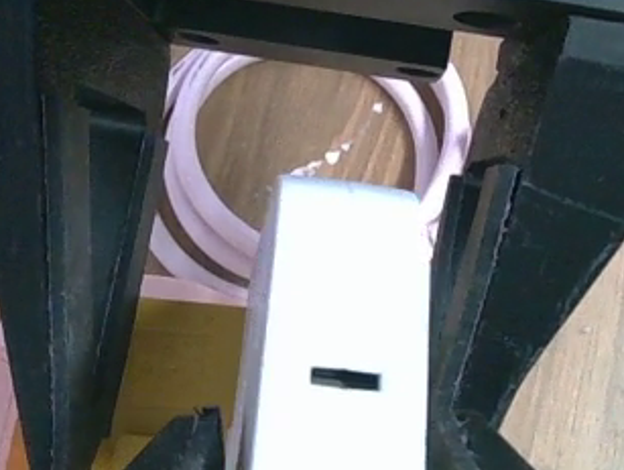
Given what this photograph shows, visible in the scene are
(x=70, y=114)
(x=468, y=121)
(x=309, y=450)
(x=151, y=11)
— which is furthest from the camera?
(x=468, y=121)

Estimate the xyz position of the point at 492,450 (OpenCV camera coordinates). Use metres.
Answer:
(0.018, 0.021, 0.079)

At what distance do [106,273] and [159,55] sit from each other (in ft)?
0.13

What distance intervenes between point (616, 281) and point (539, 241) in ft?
0.51

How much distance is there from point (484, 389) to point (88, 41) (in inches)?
2.71

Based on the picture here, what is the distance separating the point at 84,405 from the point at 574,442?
15.1 cm

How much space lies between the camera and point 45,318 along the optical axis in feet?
0.35

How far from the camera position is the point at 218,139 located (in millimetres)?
249

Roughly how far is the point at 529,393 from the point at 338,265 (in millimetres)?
159

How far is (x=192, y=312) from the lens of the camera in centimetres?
13.9

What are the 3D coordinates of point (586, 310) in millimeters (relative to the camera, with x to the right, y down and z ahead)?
(80, 22, 235)

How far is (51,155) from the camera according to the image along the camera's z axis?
0.10 meters

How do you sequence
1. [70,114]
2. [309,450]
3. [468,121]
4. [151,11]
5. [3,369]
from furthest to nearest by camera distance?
[468,121] > [3,369] > [151,11] > [70,114] > [309,450]

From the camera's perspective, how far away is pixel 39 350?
0.353 feet

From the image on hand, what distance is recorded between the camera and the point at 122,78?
0.392ft

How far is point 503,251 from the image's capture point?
0.318 feet

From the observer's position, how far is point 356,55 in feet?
0.44

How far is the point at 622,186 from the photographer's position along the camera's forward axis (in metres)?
0.09

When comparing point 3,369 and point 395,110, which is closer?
point 3,369

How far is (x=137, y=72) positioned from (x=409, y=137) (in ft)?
0.46

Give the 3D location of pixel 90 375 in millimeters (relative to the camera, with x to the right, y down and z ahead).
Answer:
(-33, 21, 120)

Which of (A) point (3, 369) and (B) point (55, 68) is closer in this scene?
(B) point (55, 68)

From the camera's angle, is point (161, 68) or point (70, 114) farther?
point (161, 68)
